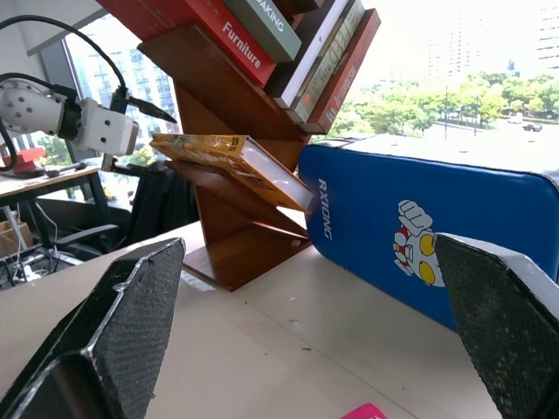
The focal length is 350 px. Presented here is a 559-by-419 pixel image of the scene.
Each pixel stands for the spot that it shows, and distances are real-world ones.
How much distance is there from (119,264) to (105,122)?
16.04 inches

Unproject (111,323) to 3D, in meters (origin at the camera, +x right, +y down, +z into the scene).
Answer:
(-0.029, 0.020, 0.061)

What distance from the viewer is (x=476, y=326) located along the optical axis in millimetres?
80

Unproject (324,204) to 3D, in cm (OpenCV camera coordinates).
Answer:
(6.6, -0.6, 46.3)

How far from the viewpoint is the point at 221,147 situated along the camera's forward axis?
1.256 ft

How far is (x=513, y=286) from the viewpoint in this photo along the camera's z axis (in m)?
0.067

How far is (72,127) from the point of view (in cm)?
42.4

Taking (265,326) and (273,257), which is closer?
(265,326)

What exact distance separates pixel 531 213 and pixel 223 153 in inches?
11.16

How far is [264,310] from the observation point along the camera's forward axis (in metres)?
0.431

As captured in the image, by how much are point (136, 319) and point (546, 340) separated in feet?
0.254

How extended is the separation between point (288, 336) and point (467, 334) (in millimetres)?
322

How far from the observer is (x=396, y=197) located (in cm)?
35.2

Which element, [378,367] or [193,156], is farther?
[193,156]

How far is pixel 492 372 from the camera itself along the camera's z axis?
74 millimetres

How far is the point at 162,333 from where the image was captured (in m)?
0.085

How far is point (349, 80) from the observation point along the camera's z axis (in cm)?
52.2

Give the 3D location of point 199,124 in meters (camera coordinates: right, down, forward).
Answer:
(-0.124, -0.141, 0.573)

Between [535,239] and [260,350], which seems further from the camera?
[260,350]

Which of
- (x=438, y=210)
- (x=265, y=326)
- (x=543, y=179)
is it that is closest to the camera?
(x=543, y=179)

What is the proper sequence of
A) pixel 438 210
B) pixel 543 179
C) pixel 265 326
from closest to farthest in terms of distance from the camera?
pixel 543 179 < pixel 438 210 < pixel 265 326

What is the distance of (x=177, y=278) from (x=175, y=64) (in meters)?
0.460
